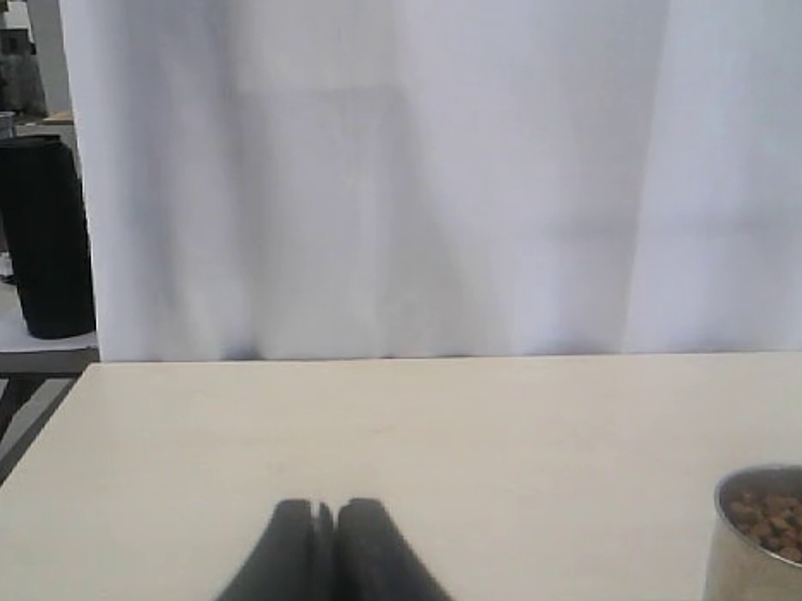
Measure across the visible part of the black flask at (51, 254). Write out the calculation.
Real size ≈ 18.5 cm
Endpoints: (27, 135), (68, 337)
Size in the image = √((68 - 27)² + (337 - 135)²) = 206 px
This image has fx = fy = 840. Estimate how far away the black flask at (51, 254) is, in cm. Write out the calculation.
Distance = focal length × real size / size in the image = 840 × 18.5 / 206 = 75.4 cm
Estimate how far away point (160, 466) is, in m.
0.566
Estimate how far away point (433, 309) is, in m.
0.690
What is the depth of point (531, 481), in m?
0.530
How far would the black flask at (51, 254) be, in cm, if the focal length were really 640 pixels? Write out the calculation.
Distance = focal length × real size / size in the image = 640 × 18.5 / 206 = 57.5 cm
